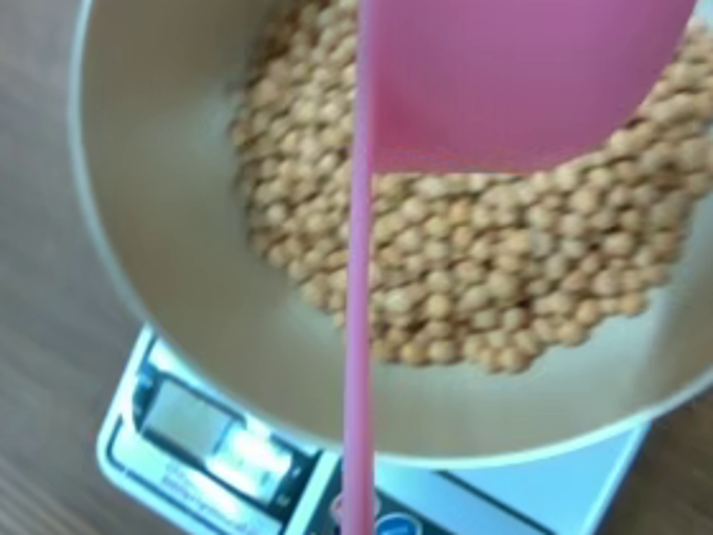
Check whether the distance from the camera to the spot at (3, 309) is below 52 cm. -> Yep
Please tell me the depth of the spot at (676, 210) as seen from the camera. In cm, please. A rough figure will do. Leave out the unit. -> 20
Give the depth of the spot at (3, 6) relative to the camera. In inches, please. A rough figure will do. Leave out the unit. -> 13
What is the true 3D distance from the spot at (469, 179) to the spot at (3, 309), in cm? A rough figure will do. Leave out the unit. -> 19
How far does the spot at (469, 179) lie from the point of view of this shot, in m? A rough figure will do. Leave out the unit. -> 0.21
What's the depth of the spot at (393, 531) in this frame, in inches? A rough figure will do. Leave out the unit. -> 10
